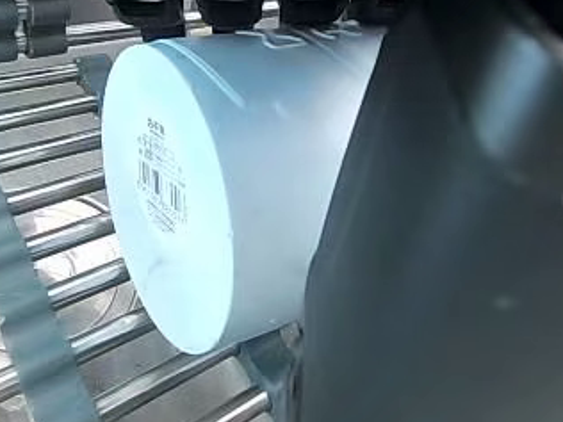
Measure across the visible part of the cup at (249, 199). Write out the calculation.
Actual size: about 5.2 cm
Edge pixels: (238, 33), (259, 333)
Size in pixels = sqrt((259 - 238)^2 + (333 - 33)^2) = 301 px
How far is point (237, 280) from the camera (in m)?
0.084
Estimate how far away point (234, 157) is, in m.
0.081
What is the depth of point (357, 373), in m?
0.073
